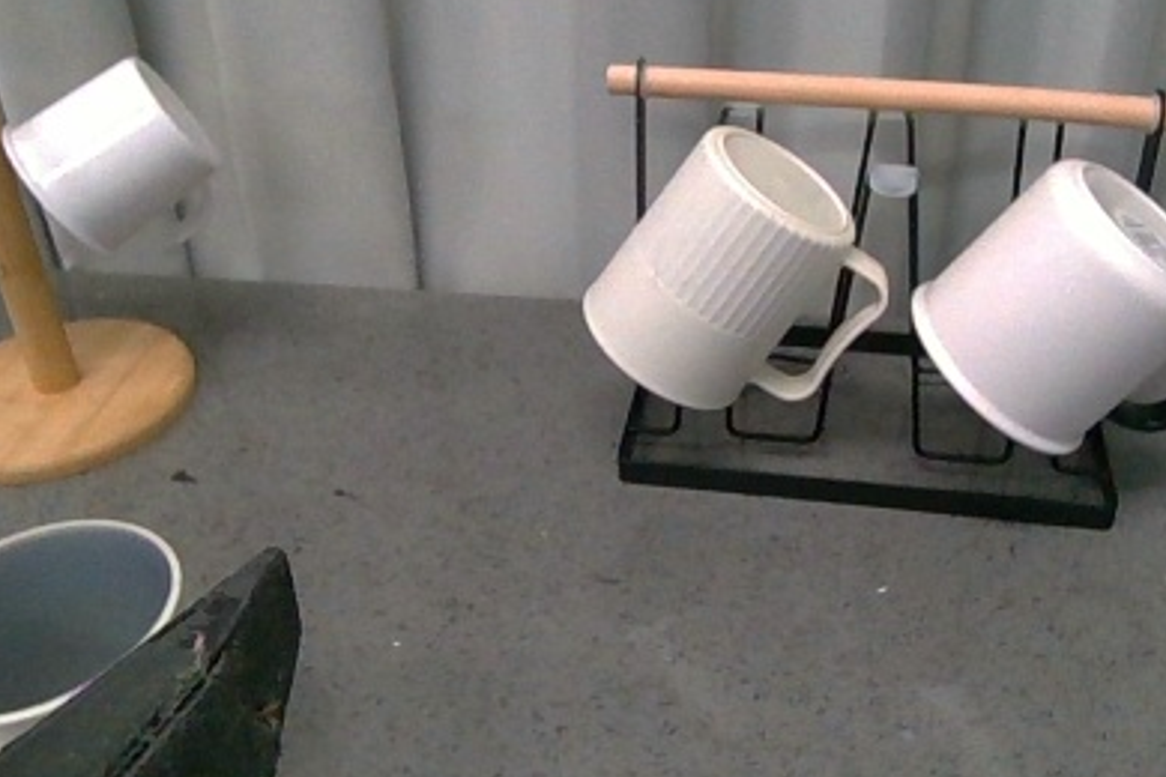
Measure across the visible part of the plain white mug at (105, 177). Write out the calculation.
Actual size ~ 7.6 cm
Endpoints: (49, 210), (199, 123)
Apparent size = sqrt((199 - 49)**2 + (210 - 123)**2) = 173 px
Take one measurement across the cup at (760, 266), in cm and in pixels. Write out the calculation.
Actual size ~ 11.3 cm
Endpoints: (660, 397), (824, 183)
Apparent size = sqrt((824 - 660)**2 + (397 - 183)**2) = 270 px
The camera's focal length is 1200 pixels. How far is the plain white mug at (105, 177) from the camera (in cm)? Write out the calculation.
Depth = focal length * actual size / apparent size = 1200 * 7.6 / 173 = 52.7 cm
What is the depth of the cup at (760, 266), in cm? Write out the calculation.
Depth = focal length * actual size / apparent size = 1200 * 11.3 / 270 = 50.2 cm
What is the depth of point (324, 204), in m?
0.689
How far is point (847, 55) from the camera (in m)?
0.612
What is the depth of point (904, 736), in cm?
43.0
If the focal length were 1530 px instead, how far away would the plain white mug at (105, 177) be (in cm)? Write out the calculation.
Depth = focal length * actual size / apparent size = 1530 * 7.6 / 173 = 67.2 cm
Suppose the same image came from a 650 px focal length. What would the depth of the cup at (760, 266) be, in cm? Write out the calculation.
Depth = focal length * actual size / apparent size = 650 * 11.3 / 270 = 27.2 cm
